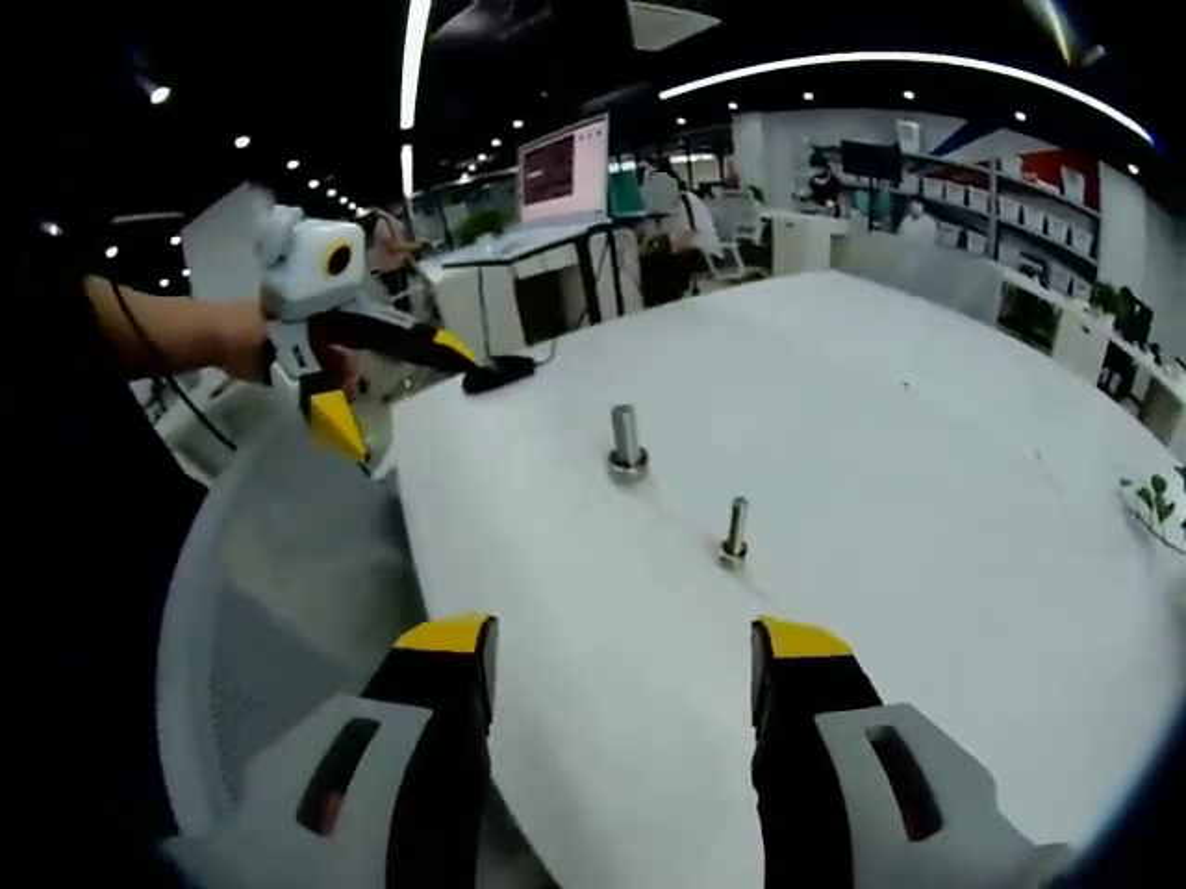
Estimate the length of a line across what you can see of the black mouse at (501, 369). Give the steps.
True size ≈ 10.9 cm
Opposite edges: (462, 385), (531, 358)
Size in the image = sqrt((531 - 462)^2 + (385 - 358)^2) = 74 px
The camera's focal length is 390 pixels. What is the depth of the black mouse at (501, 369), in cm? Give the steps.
Depth = focal length * true size / size in the image = 390 * 10.9 / 74 = 57.4 cm
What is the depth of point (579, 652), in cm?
22.3
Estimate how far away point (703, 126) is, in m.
3.322
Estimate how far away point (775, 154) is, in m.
3.041
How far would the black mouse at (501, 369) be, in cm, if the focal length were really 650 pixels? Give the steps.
Depth = focal length * true size / size in the image = 650 * 10.9 / 74 = 95.7 cm
